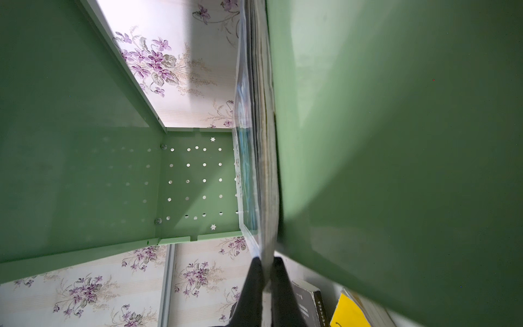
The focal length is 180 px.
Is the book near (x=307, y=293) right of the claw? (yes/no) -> Yes
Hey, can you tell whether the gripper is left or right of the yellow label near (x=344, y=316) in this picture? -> Left
